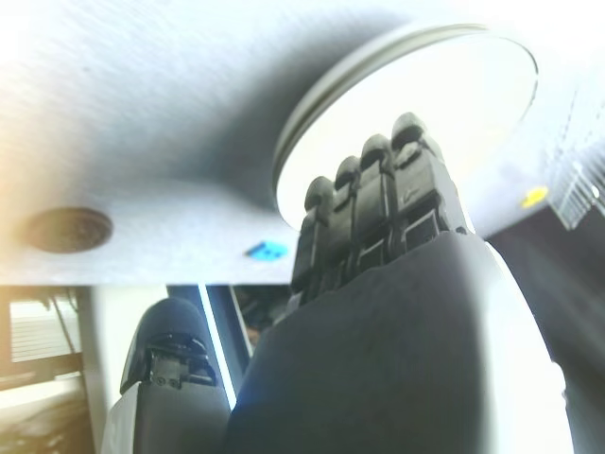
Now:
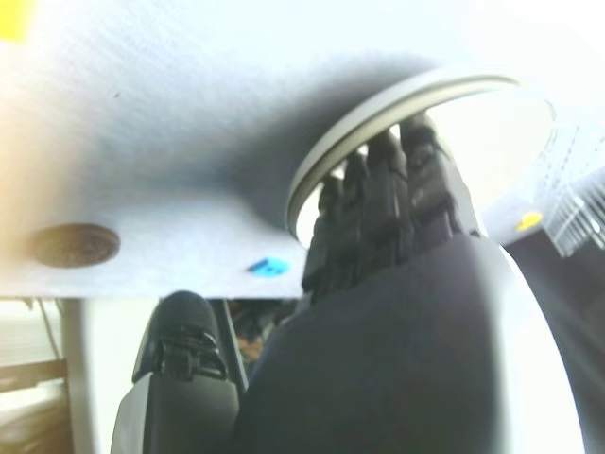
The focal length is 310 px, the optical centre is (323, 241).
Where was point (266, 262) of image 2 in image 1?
[263, 245]
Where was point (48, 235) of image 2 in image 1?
[42, 220]
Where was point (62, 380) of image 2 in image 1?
[79, 373]
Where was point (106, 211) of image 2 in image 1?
[94, 193]
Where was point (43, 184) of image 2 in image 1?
[29, 167]
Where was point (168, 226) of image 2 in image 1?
[159, 208]
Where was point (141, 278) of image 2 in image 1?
[140, 264]
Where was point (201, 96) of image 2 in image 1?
[172, 67]
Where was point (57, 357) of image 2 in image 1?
[73, 350]
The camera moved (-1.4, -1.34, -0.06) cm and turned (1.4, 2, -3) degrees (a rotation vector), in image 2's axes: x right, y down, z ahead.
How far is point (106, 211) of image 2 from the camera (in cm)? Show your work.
Match in image 1: (94, 193)
Lens distortion: small
With the camera's turn undone = (94, 193) rotated by (-1.4, -2, 3) degrees = (81, 187)
Shift in x = 81 - 106 = -25 px
Pixels from centre = 81 - 323 = -242 px
Depth = (focal length · move right - pixels from centre · move ahead) / shift = (310 · (-1.4) - (-242) · (-0.06)) / (-25) = (-434 - 14.52) / (-25) = -448.52 / (-25) = 17.9 cm
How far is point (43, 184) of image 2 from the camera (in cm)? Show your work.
Match in image 1: (29, 167)
Lens distortion: too large to triangulate
Depth by eye ≈ 14.4 cm
